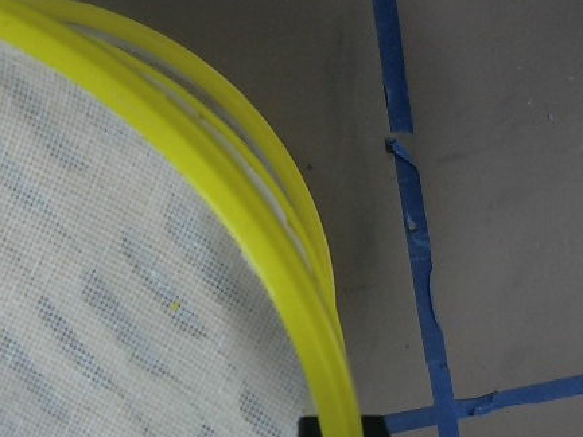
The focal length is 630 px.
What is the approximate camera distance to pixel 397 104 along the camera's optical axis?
0.274 m

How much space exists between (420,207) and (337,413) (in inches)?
6.70

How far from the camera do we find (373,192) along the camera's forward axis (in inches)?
10.98

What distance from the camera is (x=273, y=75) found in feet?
0.880

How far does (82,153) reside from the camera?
14.8cm

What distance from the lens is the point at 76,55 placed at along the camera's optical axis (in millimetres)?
115

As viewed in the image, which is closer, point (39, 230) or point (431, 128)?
point (39, 230)

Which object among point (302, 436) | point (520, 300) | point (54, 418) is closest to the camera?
point (302, 436)

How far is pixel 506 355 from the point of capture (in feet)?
0.967

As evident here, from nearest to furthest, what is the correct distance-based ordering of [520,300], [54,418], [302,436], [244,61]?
[302,436] → [54,418] → [244,61] → [520,300]

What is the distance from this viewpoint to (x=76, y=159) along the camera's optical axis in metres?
0.148

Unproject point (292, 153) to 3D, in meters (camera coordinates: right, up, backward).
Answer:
(0.001, 0.028, -0.274)

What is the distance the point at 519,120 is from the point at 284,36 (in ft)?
0.359

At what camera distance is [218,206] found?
0.118 m

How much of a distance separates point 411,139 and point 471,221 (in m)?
0.047

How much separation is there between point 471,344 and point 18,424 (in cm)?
20.2

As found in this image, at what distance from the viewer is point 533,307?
29.2cm

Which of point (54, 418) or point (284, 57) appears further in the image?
point (284, 57)

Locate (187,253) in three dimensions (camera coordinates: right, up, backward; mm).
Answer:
(-25, -8, -151)

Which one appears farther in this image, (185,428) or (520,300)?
(520,300)

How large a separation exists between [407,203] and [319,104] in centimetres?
5.9

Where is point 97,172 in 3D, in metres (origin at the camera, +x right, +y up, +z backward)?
(-0.046, 0.011, -0.149)

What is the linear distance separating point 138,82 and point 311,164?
0.532 feet
